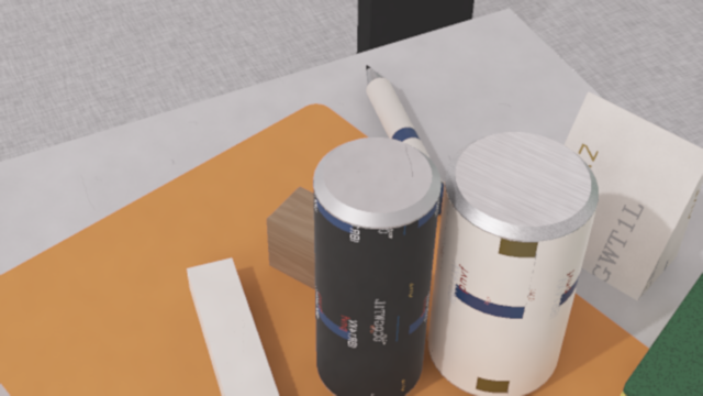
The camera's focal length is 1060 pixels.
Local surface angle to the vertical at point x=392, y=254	0°
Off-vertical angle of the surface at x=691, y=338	90°
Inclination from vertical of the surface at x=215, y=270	90°
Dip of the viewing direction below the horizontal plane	45°
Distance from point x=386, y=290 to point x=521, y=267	6 centimeters
